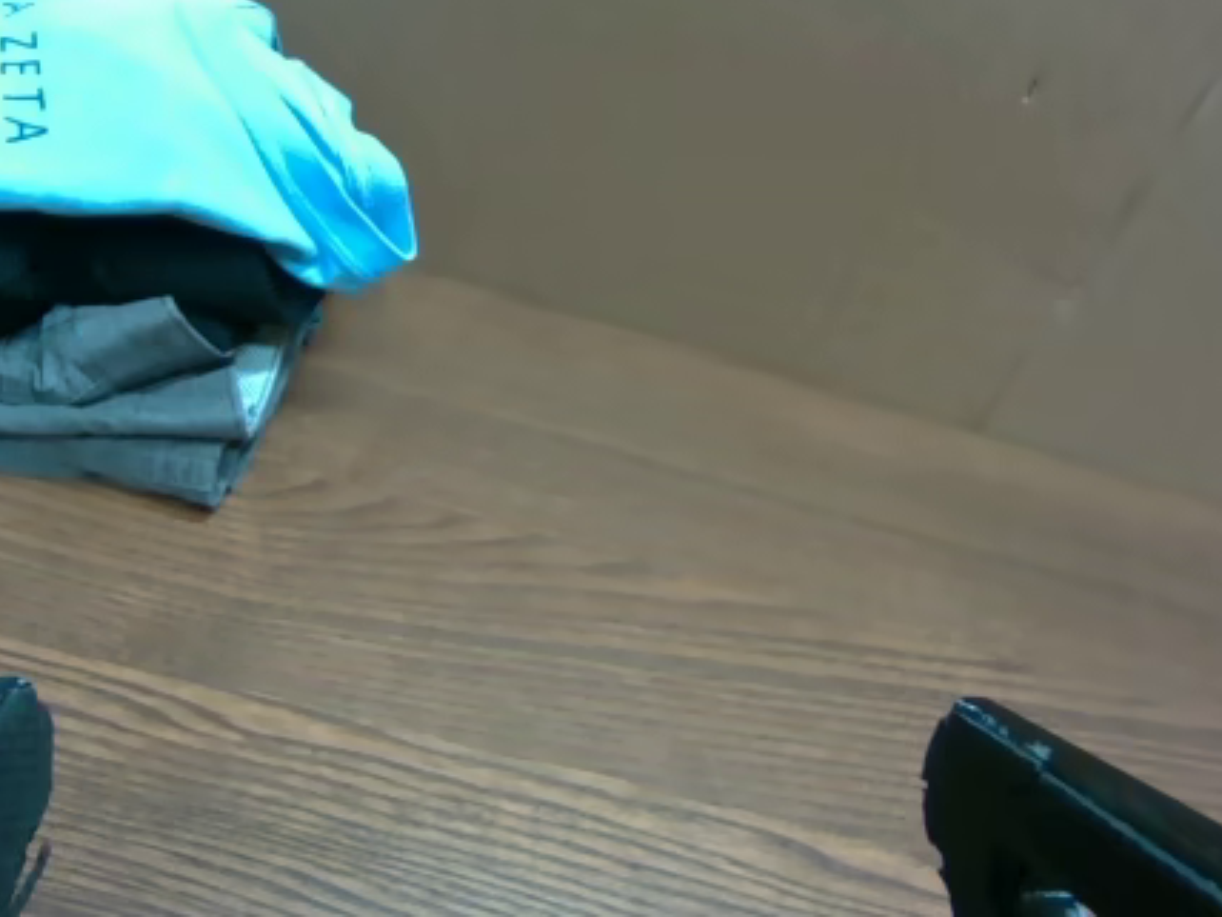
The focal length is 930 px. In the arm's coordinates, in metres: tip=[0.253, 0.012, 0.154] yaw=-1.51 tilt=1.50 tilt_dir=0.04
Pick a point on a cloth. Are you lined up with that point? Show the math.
Cloth: pixel (9, 72)
Spot straight below the gripper: below the image
Error right in the image ≈ -0.176 m
Error up in the image ≈ 0.294 m
Image right, in the arm's axes = (cos(yaw), sin(yaw)) = (cos(-1.51), sin(-1.51)) = (0.061, -0.998)
Image up, in the arm's axes = (-sin(yaw), cos(yaw)) = (0.998, 0.061)
Move = error right · image right + error up · image up = -0.176 · (0.061, -0.998) + 0.294 · (0.998, 0.061) = (0.283, 0.194) m
Target = tip + move = (0.253, 0.012) + (0.283, 0.194) = (0.536, 0.206) m
Length of the move = √(0.283² + 0.194²) = 0.343 m
Lined up (within 0.02 m)? 0.343 ≥ 0.02, so no
